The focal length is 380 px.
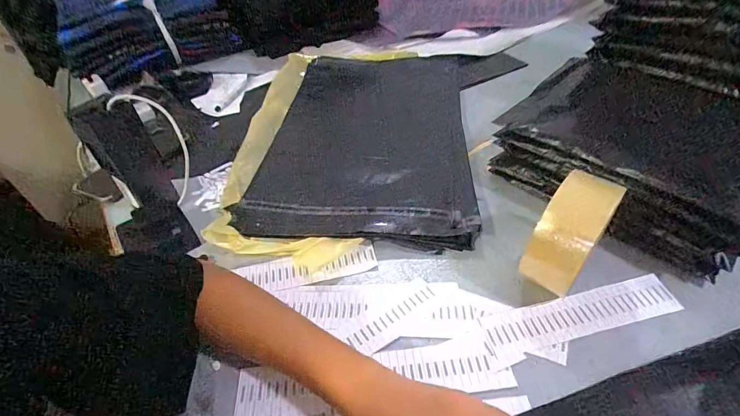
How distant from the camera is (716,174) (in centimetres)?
39.9

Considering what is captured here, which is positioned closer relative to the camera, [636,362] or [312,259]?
[636,362]

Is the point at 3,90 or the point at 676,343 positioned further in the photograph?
the point at 3,90

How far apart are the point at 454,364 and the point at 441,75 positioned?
567 mm

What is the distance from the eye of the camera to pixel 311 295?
0.429 metres

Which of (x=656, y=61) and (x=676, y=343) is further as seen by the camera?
(x=656, y=61)

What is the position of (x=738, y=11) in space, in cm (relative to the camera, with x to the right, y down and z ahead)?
(41.7, -22.2, 43.2)

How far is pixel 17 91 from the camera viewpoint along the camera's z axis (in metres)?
1.272

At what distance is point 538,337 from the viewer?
37.6cm

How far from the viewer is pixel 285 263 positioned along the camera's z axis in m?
0.463

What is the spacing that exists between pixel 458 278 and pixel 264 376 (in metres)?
0.225

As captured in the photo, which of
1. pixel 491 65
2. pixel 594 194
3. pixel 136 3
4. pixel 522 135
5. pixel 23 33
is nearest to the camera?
pixel 594 194

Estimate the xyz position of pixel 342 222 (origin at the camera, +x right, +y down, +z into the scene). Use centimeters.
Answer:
(-3.4, 1.8, 48.0)

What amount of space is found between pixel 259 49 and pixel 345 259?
823mm

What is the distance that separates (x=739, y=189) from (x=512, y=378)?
29.8cm

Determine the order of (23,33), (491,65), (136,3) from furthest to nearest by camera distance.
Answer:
(23,33)
(136,3)
(491,65)

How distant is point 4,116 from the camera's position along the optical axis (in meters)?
1.274

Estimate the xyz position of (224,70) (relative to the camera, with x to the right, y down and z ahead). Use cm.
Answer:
(-35.7, -33.8, 93.5)

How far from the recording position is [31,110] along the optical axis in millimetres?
1276

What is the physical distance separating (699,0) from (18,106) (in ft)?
5.783

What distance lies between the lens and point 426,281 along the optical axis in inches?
16.76

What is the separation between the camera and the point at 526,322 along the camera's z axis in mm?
388

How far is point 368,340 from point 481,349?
110 millimetres
